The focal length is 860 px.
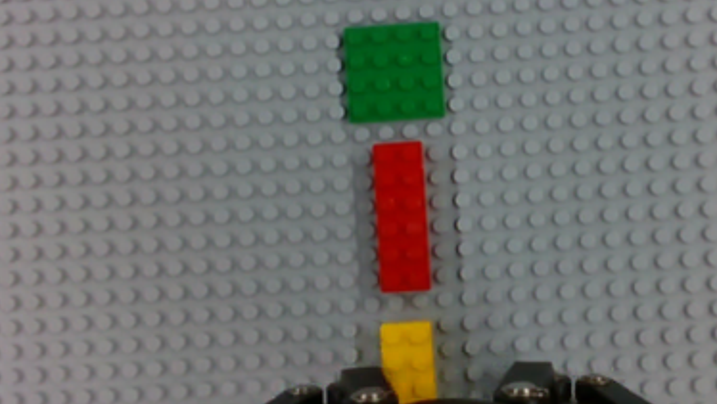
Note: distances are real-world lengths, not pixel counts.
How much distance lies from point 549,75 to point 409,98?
0.047 meters

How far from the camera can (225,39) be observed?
0.962ft

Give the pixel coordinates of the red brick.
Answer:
(403,215)

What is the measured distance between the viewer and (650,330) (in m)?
0.271

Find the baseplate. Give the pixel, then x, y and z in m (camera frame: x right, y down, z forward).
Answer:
(119, 223), at (-0.077, 0.007, 0.294)

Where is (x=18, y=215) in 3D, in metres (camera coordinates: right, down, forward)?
(-0.111, 0.004, 0.301)

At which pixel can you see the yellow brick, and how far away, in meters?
(409, 353), 0.275 meters

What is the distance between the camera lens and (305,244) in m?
0.287

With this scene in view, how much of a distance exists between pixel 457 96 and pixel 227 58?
0.078 m

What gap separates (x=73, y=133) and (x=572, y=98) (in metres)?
0.165

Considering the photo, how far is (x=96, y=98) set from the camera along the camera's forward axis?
0.975 feet

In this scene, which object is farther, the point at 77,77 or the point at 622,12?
the point at 77,77

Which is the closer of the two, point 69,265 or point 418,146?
point 418,146

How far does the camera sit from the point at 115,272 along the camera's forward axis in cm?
29.6

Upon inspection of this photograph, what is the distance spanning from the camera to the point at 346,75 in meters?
0.287

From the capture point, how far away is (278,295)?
288mm

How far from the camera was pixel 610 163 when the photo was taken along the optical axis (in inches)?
10.77

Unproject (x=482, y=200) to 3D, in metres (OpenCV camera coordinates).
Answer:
(0.040, -0.001, 0.279)

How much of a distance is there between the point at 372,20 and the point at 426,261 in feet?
0.269
